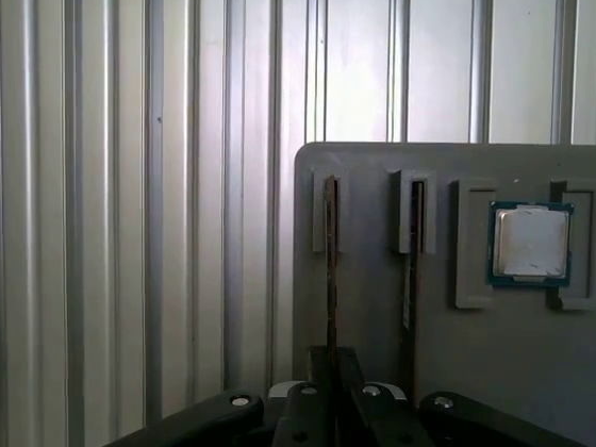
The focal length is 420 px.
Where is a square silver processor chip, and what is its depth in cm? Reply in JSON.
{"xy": [530, 233], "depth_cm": 18.2}
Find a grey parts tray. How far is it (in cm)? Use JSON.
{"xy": [549, 356], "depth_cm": 19.6}
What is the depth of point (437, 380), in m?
0.198
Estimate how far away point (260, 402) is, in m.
0.107
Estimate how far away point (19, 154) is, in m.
0.205
